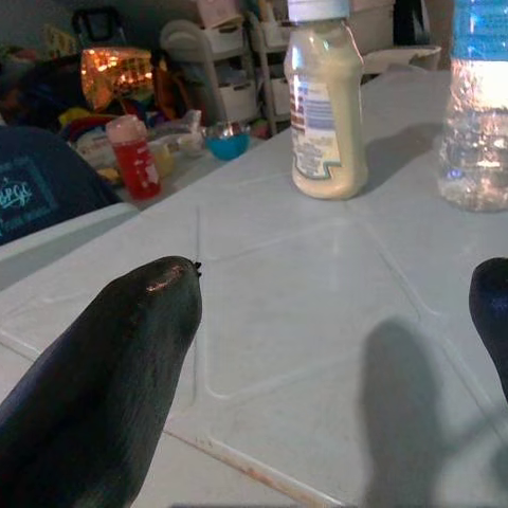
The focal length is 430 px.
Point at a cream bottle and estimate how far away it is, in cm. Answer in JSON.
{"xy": [326, 100], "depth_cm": 29.3}
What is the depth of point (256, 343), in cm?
20.6
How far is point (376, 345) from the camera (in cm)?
19.9
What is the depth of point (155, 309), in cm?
7.5
